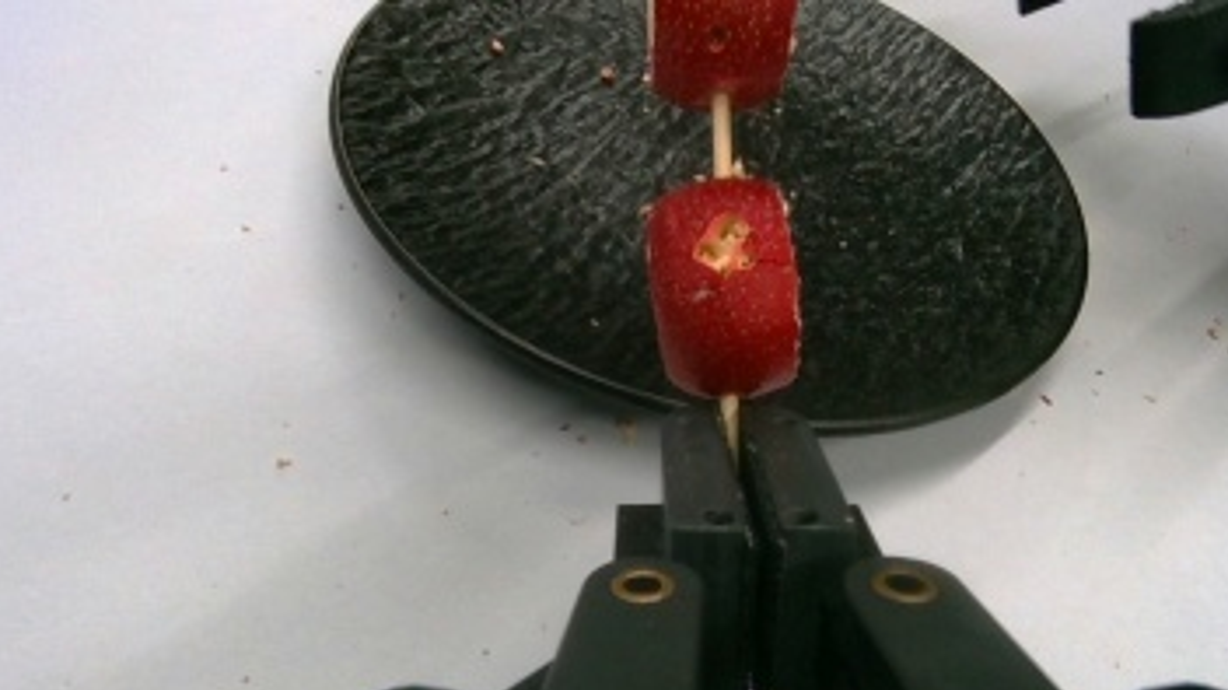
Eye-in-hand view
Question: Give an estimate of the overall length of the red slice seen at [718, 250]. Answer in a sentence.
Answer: It comes to about 2.6 cm.

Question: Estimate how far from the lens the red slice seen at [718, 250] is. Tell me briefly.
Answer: Maybe 8.9 cm.

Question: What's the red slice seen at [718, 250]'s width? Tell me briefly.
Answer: About 1.7 cm.

